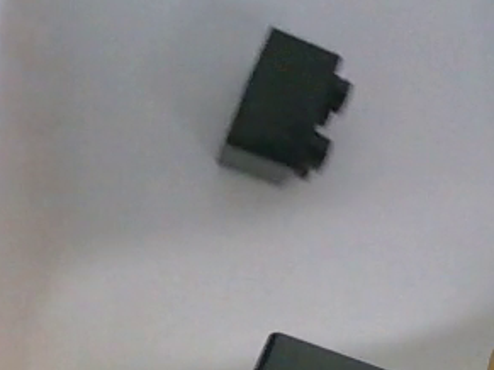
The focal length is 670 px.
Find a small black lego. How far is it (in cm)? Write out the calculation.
Location: (292, 94)
Endpoints: (243, 94), (321, 125)
Size in pixels = √((321 - 243)² + (125 - 94)²) = 84 px
Real size ≈ 2.0 cm
Depth = focal length × real size / size in pixels = 670 × 2.0 / 84 = 16.0 cm
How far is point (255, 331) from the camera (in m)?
0.18
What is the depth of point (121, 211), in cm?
17.3
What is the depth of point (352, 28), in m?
0.20
